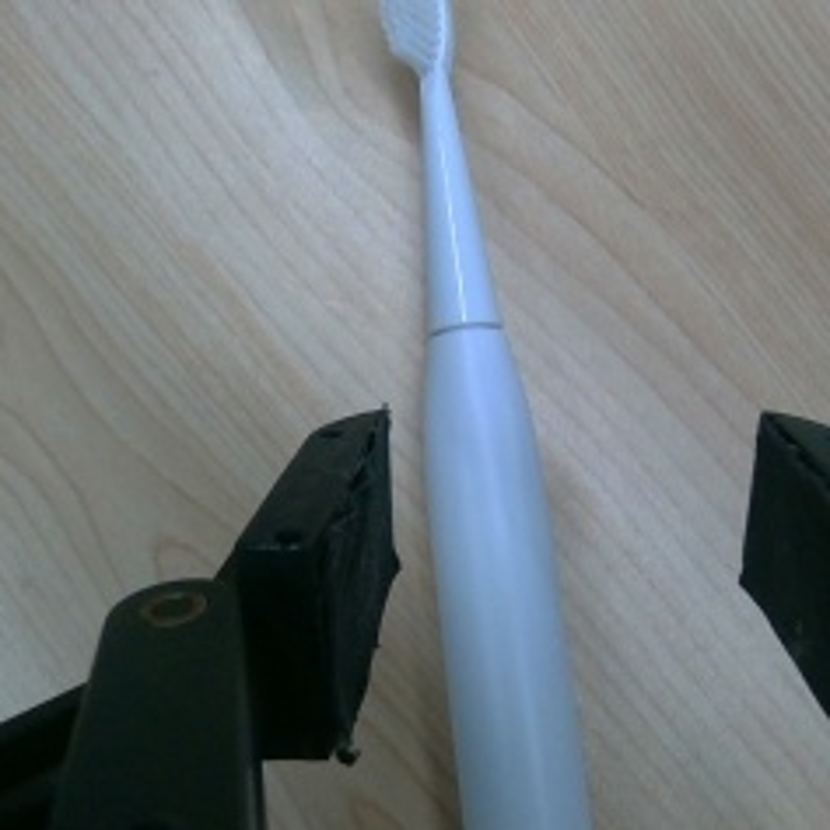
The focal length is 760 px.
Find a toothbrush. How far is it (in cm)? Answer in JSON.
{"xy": [509, 681], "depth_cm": 14.7}
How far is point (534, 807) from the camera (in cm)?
14.2
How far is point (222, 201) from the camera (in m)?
0.169
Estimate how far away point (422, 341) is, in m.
0.171
